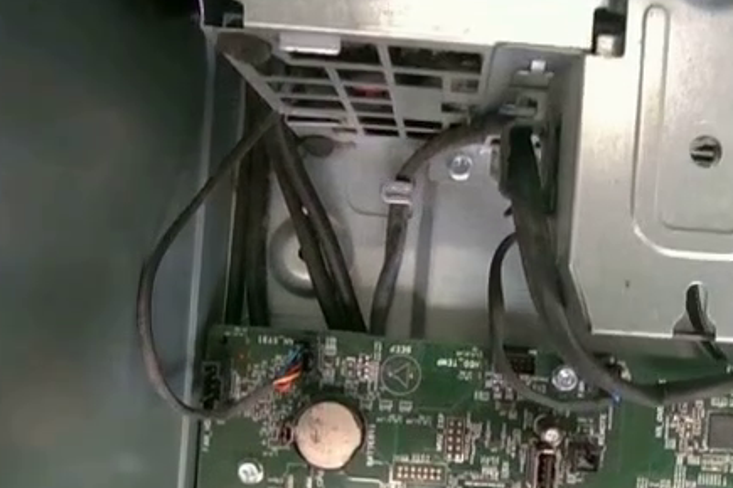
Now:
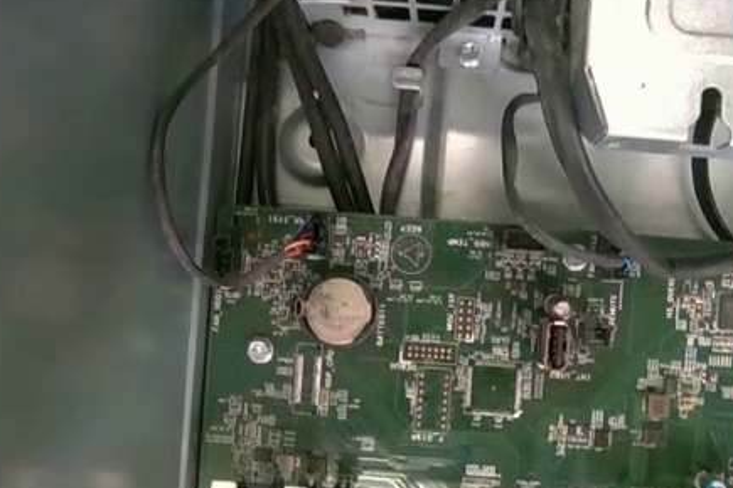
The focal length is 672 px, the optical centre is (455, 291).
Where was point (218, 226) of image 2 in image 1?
[207, 348]
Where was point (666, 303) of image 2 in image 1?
[655, 422]
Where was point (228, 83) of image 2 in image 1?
[216, 209]
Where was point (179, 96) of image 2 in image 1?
[166, 243]
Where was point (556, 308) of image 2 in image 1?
[546, 435]
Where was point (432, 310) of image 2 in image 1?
[421, 430]
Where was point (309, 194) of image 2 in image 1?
[299, 304]
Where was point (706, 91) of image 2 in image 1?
[691, 288]
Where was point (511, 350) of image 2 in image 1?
[500, 470]
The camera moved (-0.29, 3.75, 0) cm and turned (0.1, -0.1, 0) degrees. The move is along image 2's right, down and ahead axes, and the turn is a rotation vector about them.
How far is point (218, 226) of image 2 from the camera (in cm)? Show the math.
In image 1: (207, 348)
Lens distortion: small
Corrected for the turn = (207, 348) rotated by (-0.1, 0.1, 0) degrees = (208, 349)
Disparity in y = 349 - 226 = 123 px
Pixels from centre = 349 - 291 = 58 px
Depth = (focal length * move down - pixels from centre * move ahead) / disparity = (672 * 3.75 - 58 * 0) / 123 = (2520 - 0) / 123 = 2520 / 123 = 20.5 cm
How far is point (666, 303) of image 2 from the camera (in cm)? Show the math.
In image 1: (655, 422)
Lens distortion: small
Corrected for the turn = (655, 422) rotated by (-0.1, 0.1, 0) degrees = (656, 423)
Disparity in y = 423 - 303 = 120 px
Pixels from centre = 423 - 291 = 132 px
Depth = (focal length * move down - pixels from centre * move ahead) / disparity = (672 * 3.75 - 132 * 0) / 120 = (2520 - 0) / 120 = 2520 / 120 = 21.0 cm
